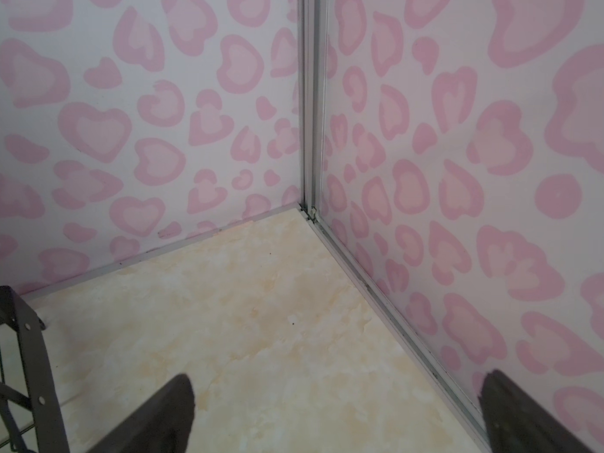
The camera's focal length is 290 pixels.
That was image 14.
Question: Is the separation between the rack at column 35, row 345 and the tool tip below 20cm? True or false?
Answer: False

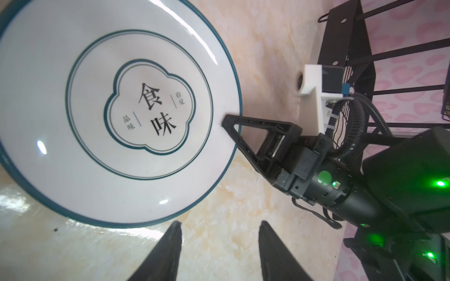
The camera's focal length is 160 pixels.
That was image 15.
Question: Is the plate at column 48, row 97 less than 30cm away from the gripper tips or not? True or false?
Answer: True

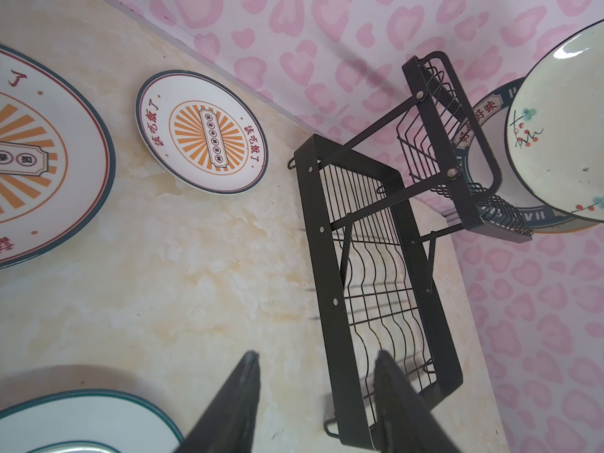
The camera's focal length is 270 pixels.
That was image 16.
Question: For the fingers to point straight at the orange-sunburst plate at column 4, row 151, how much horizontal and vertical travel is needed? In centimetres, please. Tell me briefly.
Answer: About 26.7cm left and 2.8cm up.

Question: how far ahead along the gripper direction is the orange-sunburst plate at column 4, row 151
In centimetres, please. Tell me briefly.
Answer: About 17.2cm, forward only.

